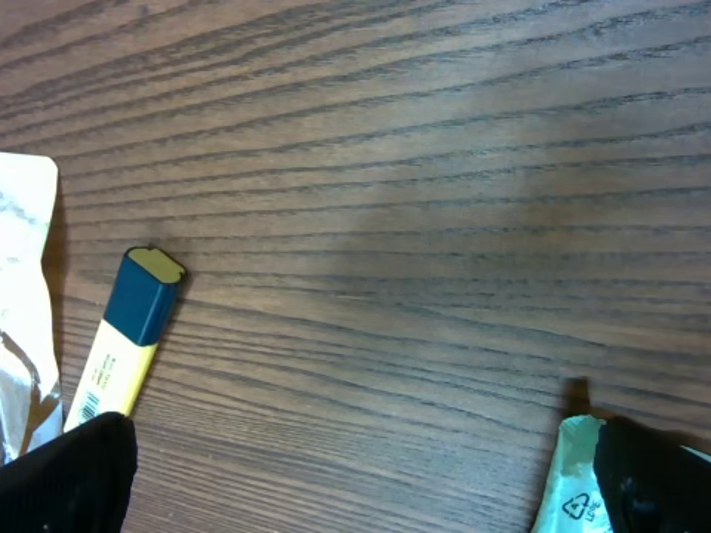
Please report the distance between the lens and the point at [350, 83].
Close to 152 millimetres.
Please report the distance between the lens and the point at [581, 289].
Close to 144 millimetres.
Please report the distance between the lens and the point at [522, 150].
Close to 140 millimetres.
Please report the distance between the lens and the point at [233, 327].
Close to 195 millimetres.
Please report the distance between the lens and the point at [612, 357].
Close to 146 millimetres.
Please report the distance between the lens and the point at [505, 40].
Close to 134 millimetres.
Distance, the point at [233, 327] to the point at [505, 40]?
~142 millimetres
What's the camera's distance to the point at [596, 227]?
It's about 138 millimetres away.
